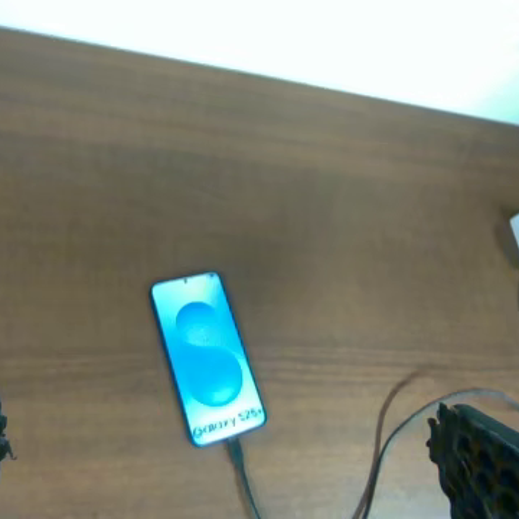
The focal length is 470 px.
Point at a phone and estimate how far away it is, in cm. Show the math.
Position in the image: (208, 361)
Opposite edges: (185, 277), (230, 435)
Size in the image = sqrt((230 - 185)^2 + (435 - 277)^2) = 164 px
Actual size: about 15.7 cm
Depth = focal length * actual size / size in the image = 470 * 15.7 / 164 = 45.0 cm
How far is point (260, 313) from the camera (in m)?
0.49
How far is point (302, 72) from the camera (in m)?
0.65
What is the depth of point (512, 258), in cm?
64.4
